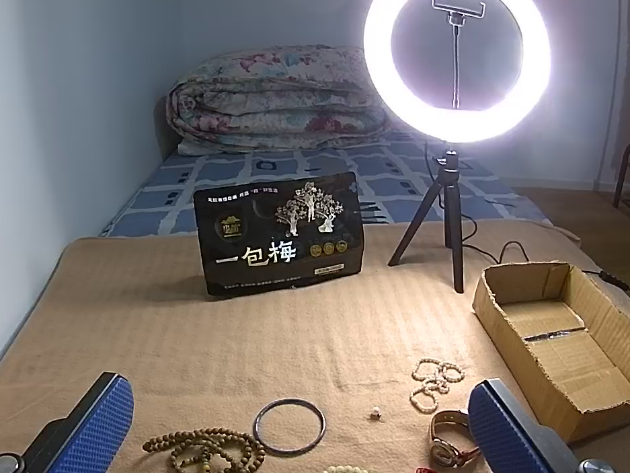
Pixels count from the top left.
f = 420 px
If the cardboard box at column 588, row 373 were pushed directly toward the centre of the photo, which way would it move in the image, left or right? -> left
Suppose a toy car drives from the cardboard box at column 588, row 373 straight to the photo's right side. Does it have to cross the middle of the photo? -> no
